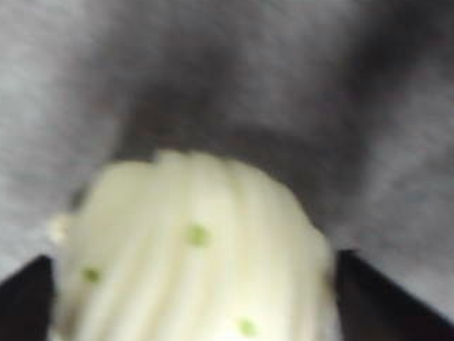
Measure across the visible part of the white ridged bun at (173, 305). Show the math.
Physical size ~ 4.9 cm
Edge pixels: (54, 302), (336, 310)
Size in the image = sqrt((336 - 54)**2 + (310 - 302)**2) = 282 px
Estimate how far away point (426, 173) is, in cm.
12.0
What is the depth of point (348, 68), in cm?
11.6
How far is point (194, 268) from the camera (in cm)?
9.9
